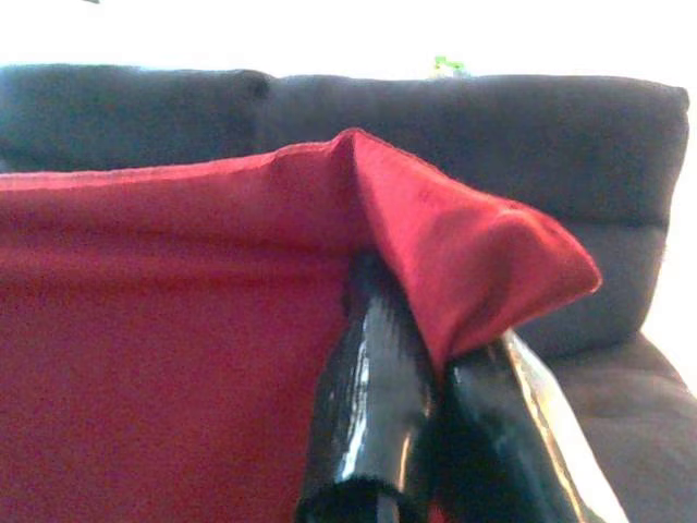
Measured in 3D, the distance from point (164, 173) to point (63, 264) is three centimetres.
Comparing how far point (441, 263) and point (164, 173) are from the camera, the farther is point (164, 173).
The camera depth at point (147, 453) is nine centimetres.
The estimated depth of point (426, 274) from the camera is six centimetres.
Comparing point (386, 211) with point (167, 292), the object at greater depth is point (167, 292).
The actual distance between point (441, 263) and point (147, 453) is close to eight centimetres.
Going straight from point (386, 211) to point (167, 292) covers six centimetres.
